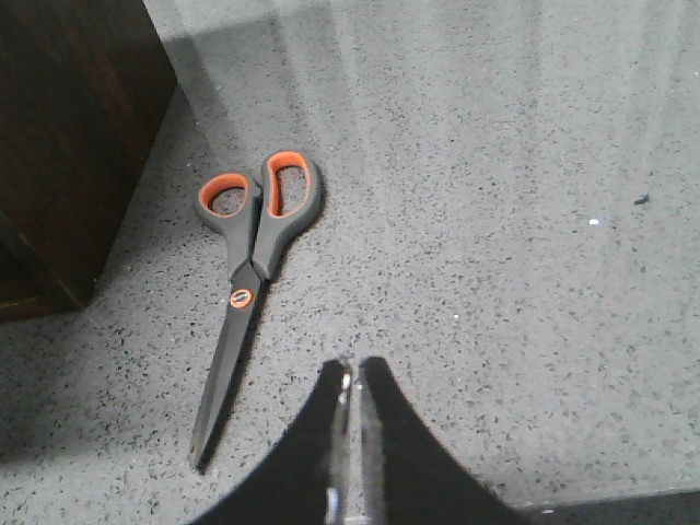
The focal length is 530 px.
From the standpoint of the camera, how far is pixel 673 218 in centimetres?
25.5

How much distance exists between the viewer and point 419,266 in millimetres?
265

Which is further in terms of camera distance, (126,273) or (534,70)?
(534,70)

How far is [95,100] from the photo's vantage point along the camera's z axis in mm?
326

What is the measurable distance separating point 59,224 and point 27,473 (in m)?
0.118

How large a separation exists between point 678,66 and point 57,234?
1.240 ft

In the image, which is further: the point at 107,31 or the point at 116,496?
the point at 107,31

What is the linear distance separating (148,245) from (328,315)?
0.430ft

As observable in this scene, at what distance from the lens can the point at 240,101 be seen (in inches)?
16.81

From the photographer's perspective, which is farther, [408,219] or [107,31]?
[107,31]

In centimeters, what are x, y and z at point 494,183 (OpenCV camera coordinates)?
(7.8, -3.8, 29.8)

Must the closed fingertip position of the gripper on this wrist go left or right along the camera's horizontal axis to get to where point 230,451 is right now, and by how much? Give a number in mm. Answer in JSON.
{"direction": "left", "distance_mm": 50}

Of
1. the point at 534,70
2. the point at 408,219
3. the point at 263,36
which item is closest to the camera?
the point at 408,219

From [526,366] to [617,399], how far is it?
33 mm

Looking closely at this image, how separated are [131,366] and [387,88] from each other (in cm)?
25.9

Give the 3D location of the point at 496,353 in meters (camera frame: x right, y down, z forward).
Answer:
(0.059, 0.043, 0.223)

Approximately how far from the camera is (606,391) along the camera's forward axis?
0.202m

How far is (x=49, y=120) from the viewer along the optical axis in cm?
27.9

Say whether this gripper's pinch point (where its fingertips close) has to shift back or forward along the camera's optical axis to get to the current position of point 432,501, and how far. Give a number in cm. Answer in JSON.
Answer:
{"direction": "back", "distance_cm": 5.2}

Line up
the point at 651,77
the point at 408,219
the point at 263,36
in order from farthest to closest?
1. the point at 263,36
2. the point at 651,77
3. the point at 408,219

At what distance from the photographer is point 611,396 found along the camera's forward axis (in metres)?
0.201

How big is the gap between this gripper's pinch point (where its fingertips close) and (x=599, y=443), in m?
0.117

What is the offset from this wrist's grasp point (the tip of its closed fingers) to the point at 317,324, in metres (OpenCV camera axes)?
(-0.018, 0.003, 0.135)

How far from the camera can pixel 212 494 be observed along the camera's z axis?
20.4 cm

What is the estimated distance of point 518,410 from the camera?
0.668 ft

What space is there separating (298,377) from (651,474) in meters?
0.136

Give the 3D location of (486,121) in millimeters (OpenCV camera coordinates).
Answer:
(84, -82, 341)
